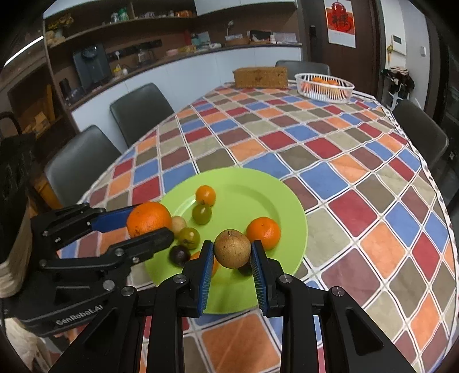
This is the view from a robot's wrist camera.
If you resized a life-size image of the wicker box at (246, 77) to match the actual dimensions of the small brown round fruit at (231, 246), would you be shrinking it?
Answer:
yes
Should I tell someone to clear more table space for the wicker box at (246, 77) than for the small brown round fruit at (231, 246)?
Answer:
yes
